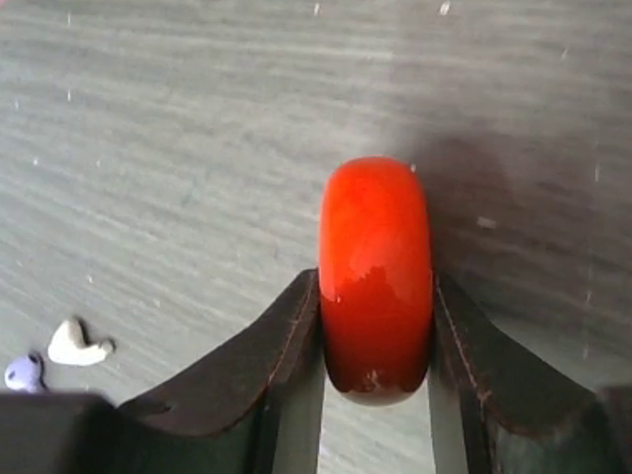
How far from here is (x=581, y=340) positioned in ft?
0.42

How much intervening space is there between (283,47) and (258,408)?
111 millimetres

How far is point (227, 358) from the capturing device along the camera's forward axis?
0.10m

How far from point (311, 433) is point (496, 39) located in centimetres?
8.3

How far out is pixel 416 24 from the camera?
138 mm

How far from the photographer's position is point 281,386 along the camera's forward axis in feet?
0.28

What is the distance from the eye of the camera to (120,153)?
0.23 meters

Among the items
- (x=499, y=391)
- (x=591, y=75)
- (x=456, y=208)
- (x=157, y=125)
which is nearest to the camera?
(x=499, y=391)

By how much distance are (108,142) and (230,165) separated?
6.4cm

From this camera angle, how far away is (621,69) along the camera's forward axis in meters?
0.11

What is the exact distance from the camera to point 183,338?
0.751 ft

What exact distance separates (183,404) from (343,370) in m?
0.04

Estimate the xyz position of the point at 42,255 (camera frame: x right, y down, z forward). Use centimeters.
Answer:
(-11.4, 0.7, 28.9)

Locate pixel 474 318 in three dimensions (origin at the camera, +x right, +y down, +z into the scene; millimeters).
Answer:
(27, 14, 110)

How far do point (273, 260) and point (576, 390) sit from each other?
117mm

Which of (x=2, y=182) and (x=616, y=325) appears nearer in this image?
(x=616, y=325)

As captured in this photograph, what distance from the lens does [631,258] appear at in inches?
4.62

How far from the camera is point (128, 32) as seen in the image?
21.0 cm

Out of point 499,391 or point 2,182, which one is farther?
point 2,182

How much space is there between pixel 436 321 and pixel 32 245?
22.7 cm

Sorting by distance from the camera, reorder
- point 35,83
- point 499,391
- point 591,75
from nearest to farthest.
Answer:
point 499,391 → point 591,75 → point 35,83

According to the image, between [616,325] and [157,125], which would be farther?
[157,125]

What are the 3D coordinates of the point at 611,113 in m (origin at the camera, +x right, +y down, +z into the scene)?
(0.054, -0.023, 0.114)
